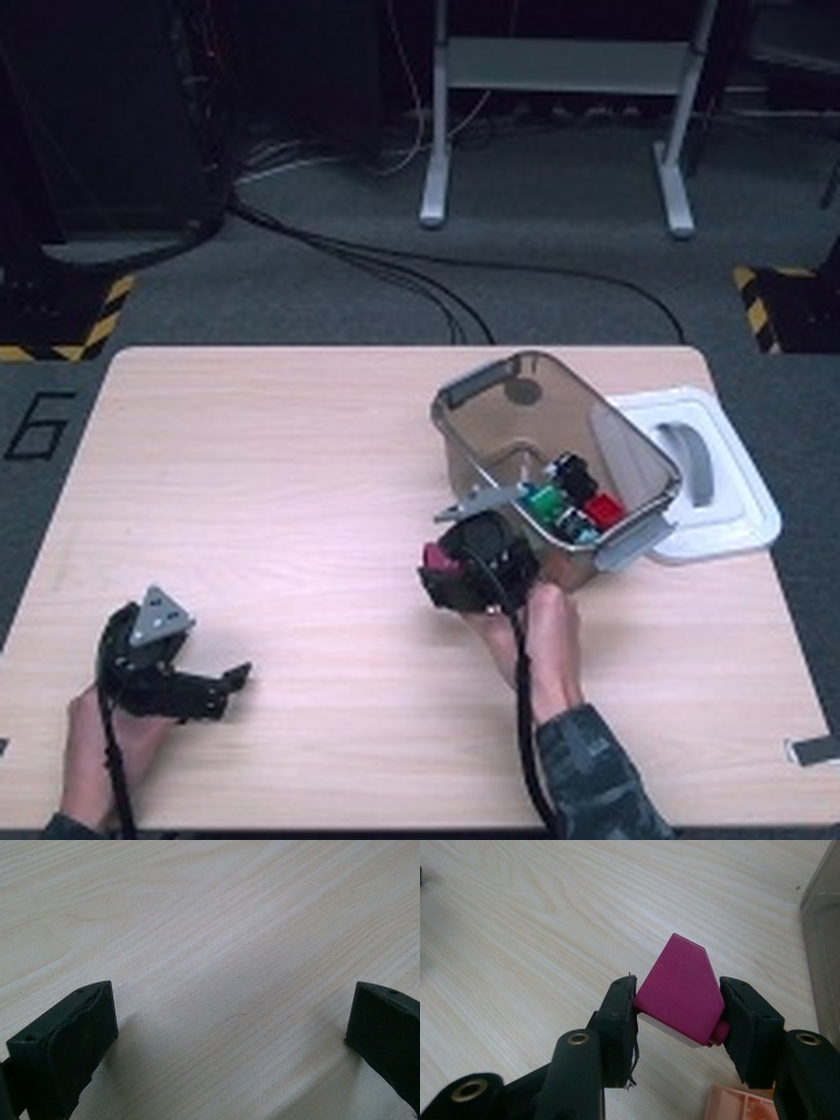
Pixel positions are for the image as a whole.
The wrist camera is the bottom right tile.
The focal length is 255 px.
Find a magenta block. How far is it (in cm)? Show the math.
Position in the image: (679, 989)
Edge pixels: (651, 970), (722, 1012)
Apparent size = √((722 - 651)² + (1012 - 970)²) = 82 px
True size ≈ 2.9 cm
Distance from the camera = focal length × true size / apparent size = 255 × 2.9 / 82 = 9.0 cm
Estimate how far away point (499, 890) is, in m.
0.225
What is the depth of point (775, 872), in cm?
21.6
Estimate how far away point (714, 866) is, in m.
0.222
